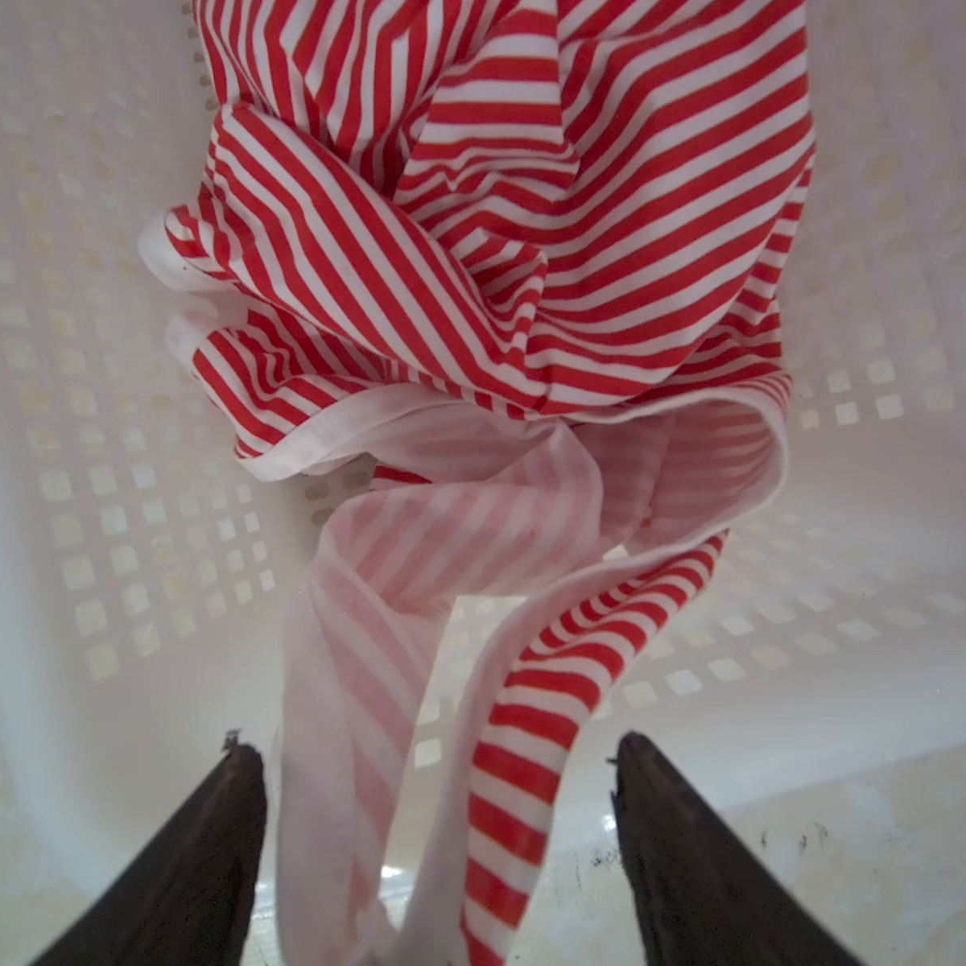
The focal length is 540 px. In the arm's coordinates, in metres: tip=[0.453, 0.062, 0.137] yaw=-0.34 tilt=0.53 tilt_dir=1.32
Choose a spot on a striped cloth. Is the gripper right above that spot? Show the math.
Striped cloth: pixel (484, 236)
Spot straight below the gripper: (461, 622)
Gap right in the picture ~ 0.007 m
Gap up in the picture ~ 0.119 m
Picture right, in the arm's axes = (cos(yaw), sin(yaw)) = (cos(-0.34), sin(-0.34)) = (0.943, -0.333)
Picture up, in the arm's axes = (-sin(yaw), cos(yaw)) = (0.333, 0.943)
Move = gap right * picture right + gap up * picture up = 0.007 * (0.943, -0.333) + 0.119 * (0.333, 0.943) = (0.046, 0.110) m
New position = tip + move = (0.453, 0.062) + (0.046, 0.110) = (0.499, 0.172) m
Length of the move = sqrt(0.046**2 + 0.110**2) = 0.119 m
Lined up (within 0.02 m)? 0.119 >= 0.02, so no
